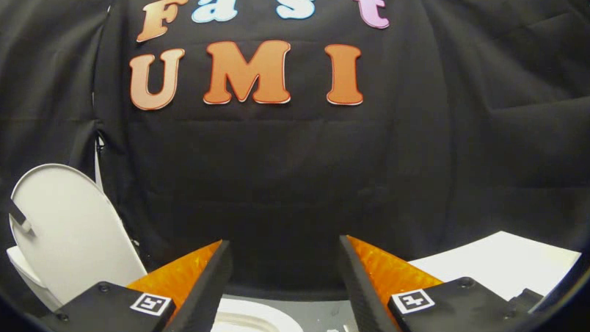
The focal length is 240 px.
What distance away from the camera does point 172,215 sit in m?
1.261

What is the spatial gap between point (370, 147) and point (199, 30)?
117.6 centimetres

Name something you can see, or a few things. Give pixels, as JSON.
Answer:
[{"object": "toilet lid", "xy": [68, 232]}]

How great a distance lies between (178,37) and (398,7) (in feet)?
4.305

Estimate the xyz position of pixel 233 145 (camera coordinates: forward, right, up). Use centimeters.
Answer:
(114.7, -30.4, 11.1)

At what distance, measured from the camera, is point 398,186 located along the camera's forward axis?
3.780ft

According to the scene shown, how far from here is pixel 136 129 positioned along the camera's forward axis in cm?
115.6

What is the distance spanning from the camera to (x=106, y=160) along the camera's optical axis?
45.92 inches

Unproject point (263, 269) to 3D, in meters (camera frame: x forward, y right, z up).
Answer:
(1.295, -0.185, -0.728)

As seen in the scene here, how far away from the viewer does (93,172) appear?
3.537 feet

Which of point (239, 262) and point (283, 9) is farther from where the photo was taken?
point (239, 262)

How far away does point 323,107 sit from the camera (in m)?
1.097

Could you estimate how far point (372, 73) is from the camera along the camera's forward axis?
3.469 feet

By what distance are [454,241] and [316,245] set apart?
88.9 cm

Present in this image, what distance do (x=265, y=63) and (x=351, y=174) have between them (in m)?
0.764

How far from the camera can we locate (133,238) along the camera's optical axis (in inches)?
54.81
